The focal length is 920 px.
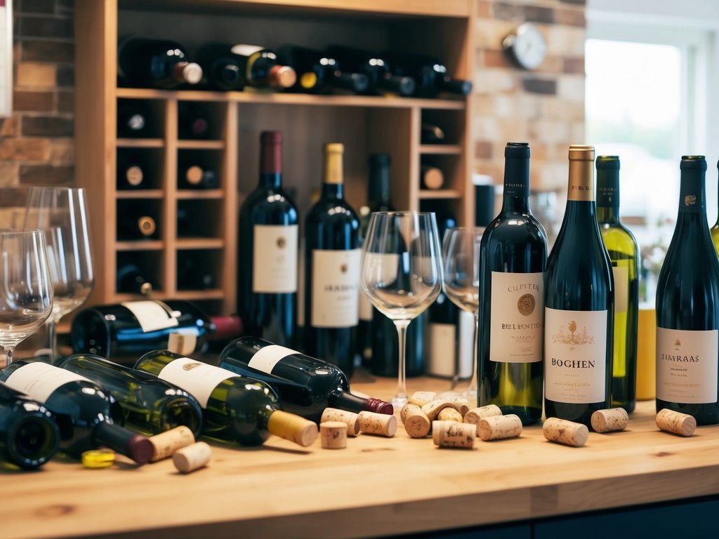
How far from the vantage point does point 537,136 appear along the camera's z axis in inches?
97.8

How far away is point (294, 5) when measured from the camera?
1687 mm

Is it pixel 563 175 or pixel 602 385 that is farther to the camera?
pixel 563 175

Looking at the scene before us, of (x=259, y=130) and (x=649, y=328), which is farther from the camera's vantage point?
(x=259, y=130)

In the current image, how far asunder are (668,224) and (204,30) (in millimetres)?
1874

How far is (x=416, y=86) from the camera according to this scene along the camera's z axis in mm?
1840

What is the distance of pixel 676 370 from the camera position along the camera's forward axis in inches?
47.0

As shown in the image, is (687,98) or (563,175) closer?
(563,175)

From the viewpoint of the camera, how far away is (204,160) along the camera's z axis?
1797 mm

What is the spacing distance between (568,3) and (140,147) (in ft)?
4.43

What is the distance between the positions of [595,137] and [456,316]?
212 cm

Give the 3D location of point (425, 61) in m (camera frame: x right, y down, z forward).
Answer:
(0.13, -0.41, 1.84)

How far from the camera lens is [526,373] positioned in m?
1.19

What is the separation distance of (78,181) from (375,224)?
78 cm

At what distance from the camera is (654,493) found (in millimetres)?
1010

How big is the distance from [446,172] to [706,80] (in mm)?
2100

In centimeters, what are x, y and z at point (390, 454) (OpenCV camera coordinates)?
(4, 21, 105)

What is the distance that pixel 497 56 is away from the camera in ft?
7.83

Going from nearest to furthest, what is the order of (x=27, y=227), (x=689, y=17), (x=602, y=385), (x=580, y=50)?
(x=602, y=385), (x=27, y=227), (x=580, y=50), (x=689, y=17)

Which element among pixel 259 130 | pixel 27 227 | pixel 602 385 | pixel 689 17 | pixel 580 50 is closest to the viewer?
pixel 602 385

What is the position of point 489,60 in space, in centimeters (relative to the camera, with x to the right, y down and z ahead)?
(33, -54, 238)

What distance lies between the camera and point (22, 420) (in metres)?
0.91

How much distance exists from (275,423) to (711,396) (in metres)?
0.58
